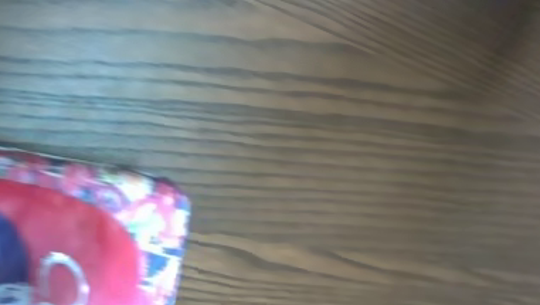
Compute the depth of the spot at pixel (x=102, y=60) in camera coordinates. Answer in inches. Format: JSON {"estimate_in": 7.8}
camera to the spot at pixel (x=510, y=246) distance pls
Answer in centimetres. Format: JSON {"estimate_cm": 39.9}
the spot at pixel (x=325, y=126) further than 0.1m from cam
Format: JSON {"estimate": true}
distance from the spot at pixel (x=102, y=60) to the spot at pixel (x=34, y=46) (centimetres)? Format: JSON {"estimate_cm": 2.9}
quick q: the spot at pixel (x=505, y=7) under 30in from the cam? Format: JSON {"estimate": true}
